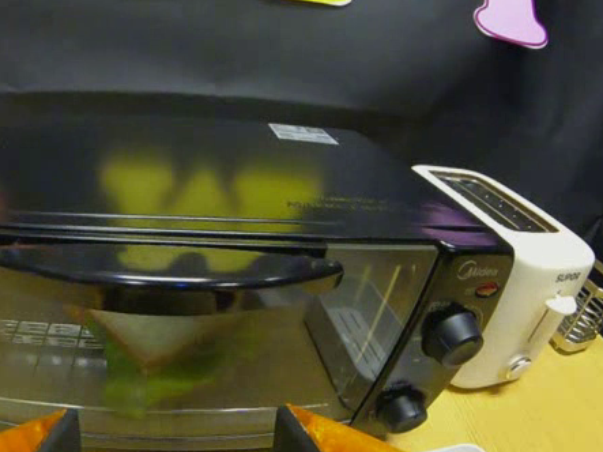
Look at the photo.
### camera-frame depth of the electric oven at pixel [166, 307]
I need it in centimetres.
13.6 cm

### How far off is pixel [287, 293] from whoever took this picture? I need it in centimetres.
15.3 cm

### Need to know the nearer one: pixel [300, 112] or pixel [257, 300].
Pixel [257, 300]

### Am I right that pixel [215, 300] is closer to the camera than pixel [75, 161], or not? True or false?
True

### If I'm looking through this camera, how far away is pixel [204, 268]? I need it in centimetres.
14.3 cm

